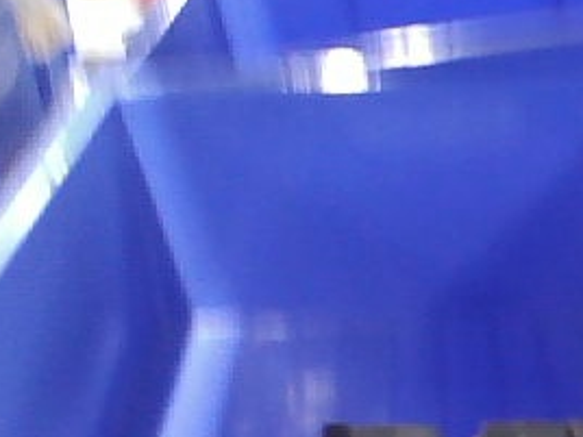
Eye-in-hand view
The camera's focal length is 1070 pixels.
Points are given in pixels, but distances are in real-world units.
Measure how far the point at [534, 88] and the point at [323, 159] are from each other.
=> about 136 mm
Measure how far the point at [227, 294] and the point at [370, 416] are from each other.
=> about 142 mm
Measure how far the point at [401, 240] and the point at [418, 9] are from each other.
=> about 327 mm
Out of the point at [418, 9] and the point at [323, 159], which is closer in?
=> the point at [323, 159]
